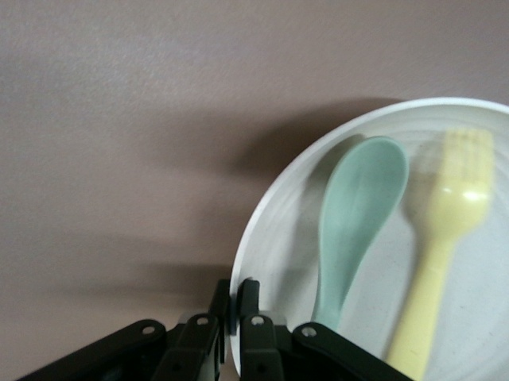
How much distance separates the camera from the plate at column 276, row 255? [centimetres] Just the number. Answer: 16.3
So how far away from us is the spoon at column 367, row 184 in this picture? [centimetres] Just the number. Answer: 15.2
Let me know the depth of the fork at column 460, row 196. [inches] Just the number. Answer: 6.1
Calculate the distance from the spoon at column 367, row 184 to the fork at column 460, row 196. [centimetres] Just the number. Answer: 5.0
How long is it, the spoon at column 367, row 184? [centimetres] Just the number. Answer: 8.2
